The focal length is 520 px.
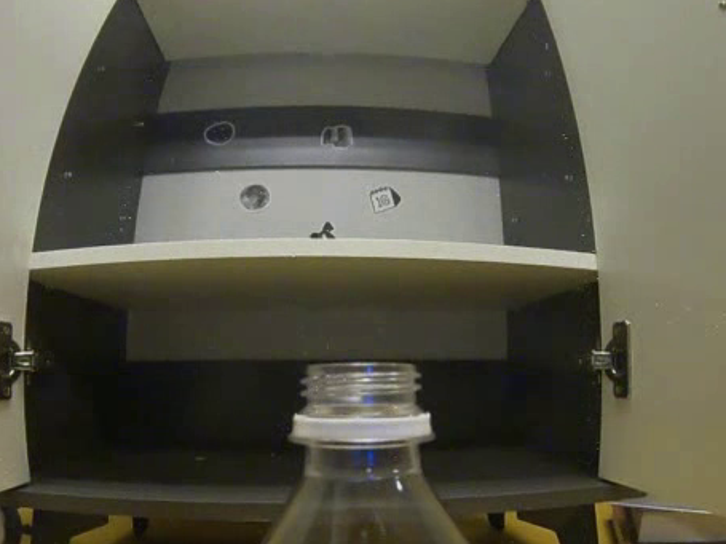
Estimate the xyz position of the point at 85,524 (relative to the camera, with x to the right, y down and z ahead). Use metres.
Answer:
(-0.226, 0.208, 0.319)

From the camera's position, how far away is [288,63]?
685mm

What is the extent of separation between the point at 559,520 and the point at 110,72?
65.8 cm

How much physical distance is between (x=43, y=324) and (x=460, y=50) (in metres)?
0.64

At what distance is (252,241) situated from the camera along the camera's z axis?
34.6cm

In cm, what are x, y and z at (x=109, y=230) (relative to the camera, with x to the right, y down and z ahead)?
(-27.7, -6.7, 52.6)

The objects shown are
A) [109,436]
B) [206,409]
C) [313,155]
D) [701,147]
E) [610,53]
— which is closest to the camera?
[701,147]

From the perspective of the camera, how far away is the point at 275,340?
0.58 meters

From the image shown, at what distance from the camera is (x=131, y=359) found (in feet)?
1.82

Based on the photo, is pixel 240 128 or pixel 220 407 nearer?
pixel 220 407

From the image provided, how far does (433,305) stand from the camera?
1.796 feet

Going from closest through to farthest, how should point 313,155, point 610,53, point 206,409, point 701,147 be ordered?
point 701,147, point 610,53, point 206,409, point 313,155

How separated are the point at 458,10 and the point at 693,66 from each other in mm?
409

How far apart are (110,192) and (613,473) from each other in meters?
0.58

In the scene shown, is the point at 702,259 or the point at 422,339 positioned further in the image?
the point at 422,339

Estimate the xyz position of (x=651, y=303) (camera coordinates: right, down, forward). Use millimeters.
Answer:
(192, 14, 309)

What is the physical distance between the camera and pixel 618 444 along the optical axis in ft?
1.06

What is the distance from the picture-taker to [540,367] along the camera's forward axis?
483 mm

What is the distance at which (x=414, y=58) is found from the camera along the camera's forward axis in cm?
70.2

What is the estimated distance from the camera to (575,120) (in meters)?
0.43

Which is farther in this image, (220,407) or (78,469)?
(220,407)

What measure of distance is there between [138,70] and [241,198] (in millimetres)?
244

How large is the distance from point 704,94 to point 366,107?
483 millimetres
